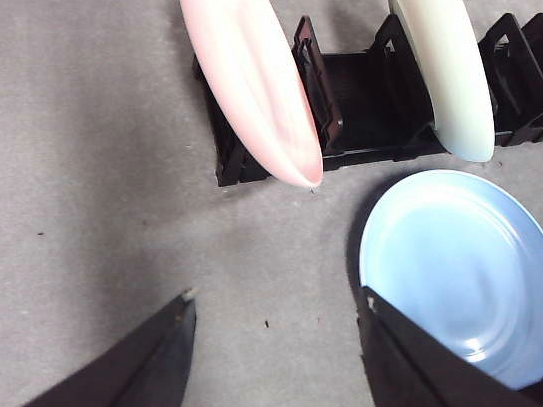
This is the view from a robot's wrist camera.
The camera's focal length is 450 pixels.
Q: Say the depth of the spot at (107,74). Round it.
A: 39cm
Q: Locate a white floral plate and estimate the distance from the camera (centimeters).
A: This photo doesn't show any white floral plate.
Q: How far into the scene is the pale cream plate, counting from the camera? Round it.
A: 30cm
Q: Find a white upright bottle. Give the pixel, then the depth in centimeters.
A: No white upright bottle in view, so I can't say.
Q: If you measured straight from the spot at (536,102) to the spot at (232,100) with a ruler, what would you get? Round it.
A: 34cm
